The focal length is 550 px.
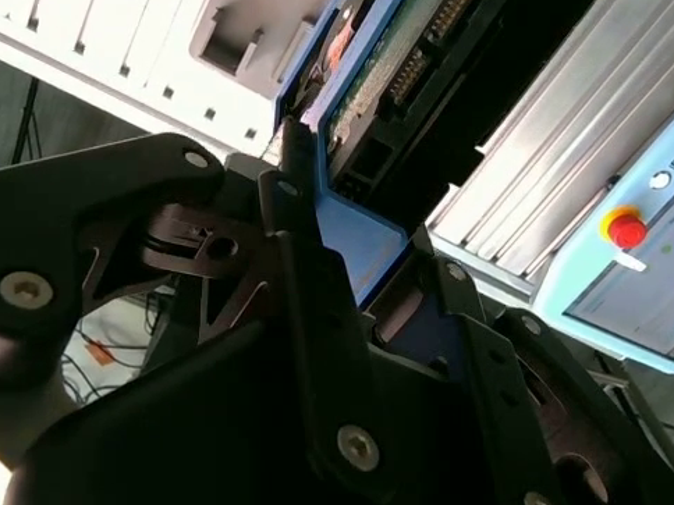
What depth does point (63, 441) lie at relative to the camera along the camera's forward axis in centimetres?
5.9

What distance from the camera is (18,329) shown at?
6.4 cm

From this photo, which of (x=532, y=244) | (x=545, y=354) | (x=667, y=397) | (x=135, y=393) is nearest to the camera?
(x=135, y=393)

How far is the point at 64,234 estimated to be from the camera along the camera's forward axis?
0.08m

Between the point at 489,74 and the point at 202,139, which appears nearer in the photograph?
the point at 489,74

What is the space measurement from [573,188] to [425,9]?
0.45 meters

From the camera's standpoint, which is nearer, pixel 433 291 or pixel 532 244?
pixel 433 291

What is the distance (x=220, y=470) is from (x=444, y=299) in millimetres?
67

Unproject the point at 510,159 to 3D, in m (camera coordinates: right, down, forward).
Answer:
(0.158, -0.086, 0.509)

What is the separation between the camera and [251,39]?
43.1cm

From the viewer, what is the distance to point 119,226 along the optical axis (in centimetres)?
9.3

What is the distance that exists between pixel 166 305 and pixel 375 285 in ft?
4.05

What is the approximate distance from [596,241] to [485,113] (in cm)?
43.5

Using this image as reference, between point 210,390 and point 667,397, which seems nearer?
point 210,390

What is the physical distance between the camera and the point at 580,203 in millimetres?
540

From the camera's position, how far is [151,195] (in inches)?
3.81

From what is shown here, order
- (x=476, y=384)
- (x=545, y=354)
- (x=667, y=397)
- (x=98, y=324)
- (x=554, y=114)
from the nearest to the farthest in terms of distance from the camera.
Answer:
(x=476, y=384)
(x=545, y=354)
(x=554, y=114)
(x=98, y=324)
(x=667, y=397)

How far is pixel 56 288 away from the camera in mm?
71

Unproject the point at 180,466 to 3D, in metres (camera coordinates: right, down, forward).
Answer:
(-0.018, 0.024, 0.063)

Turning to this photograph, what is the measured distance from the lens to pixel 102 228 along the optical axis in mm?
89

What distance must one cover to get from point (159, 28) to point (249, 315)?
40.6cm

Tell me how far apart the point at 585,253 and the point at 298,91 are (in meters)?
0.39

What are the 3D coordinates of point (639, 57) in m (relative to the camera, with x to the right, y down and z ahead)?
(0.251, -0.162, 0.461)
